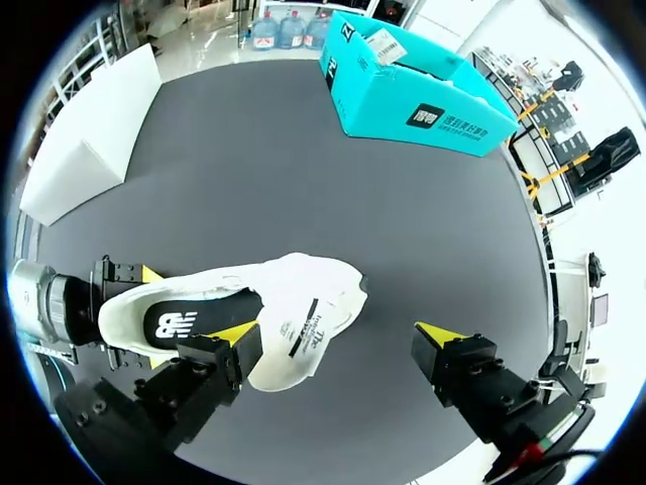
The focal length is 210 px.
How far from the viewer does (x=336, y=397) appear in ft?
0.76

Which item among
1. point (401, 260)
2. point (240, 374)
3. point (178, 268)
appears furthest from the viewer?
point (401, 260)

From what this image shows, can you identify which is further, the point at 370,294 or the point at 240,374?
the point at 370,294

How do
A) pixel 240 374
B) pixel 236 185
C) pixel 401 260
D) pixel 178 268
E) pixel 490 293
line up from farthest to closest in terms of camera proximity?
pixel 490 293 → pixel 401 260 → pixel 236 185 → pixel 178 268 → pixel 240 374

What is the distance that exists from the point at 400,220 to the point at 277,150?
0.22 m

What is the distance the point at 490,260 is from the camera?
35.6cm

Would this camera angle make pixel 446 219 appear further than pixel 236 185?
Yes

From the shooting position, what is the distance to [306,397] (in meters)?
0.22

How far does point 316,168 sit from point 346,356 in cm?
26.5

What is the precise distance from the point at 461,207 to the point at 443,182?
6.1 centimetres

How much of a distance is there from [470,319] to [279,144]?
437 mm

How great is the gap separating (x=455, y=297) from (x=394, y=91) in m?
0.34

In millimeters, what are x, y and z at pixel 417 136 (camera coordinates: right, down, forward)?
(150, -212, 343)

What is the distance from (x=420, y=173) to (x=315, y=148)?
0.19 metres

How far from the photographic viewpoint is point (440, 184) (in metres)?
0.36

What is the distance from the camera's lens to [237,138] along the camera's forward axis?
0.28 metres

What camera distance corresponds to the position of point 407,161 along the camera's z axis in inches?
13.72

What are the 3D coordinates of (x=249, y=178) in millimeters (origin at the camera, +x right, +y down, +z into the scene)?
(-124, -98, 268)

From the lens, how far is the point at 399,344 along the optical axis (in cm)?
26.8

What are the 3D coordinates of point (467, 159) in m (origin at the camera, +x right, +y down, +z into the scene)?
(0.315, -0.217, 0.413)

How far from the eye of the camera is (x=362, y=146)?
0.33m

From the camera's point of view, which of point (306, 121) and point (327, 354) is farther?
point (306, 121)

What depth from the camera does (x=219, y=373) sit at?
0.193 feet
